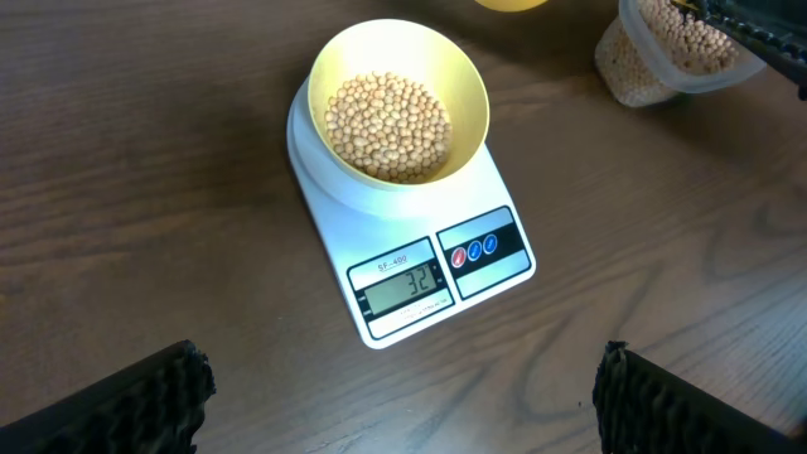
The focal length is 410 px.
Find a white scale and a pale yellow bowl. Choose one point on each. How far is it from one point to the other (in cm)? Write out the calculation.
White scale: at (430, 251), depth ≈ 30.6 cm
Pale yellow bowl: at (387, 44), depth ≈ 28.3 cm
Offset across the image ≈ 14.8 cm
Depth offset = 30.6 - 28.3 = 2.3 cm
Straight-line distance = √(offset across the image² + depth offset²) = √(14.8² + 2.3²) = 15.0 cm
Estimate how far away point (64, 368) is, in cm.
25.4
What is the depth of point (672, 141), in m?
0.418
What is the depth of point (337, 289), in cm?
30.4
